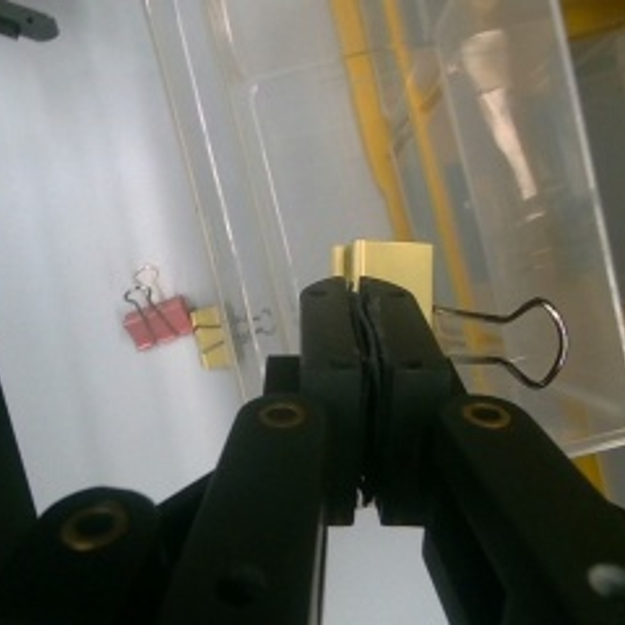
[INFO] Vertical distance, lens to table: 40.2 cm
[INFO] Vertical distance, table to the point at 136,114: 0.0 cm
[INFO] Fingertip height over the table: 29.1 cm
